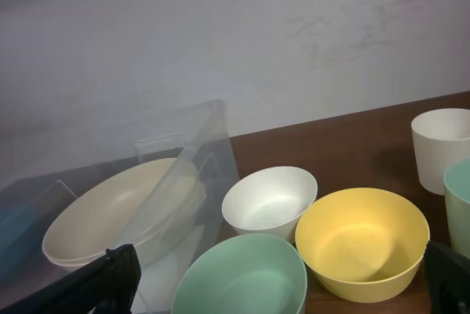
- Before the grasp: does the yellow bowl at x=362, y=229 fit within a 4.9 centimetres grip aperture? Return JSON.
- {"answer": false}
- Between the yellow bowl at x=362, y=229 and the white bowl at x=265, y=201, which is at greater depth? Return JSON.
- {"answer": "white bowl"}
- Camera-to-container at x=245, y=279 range in cm? Return JSON.
- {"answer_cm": 29.6}
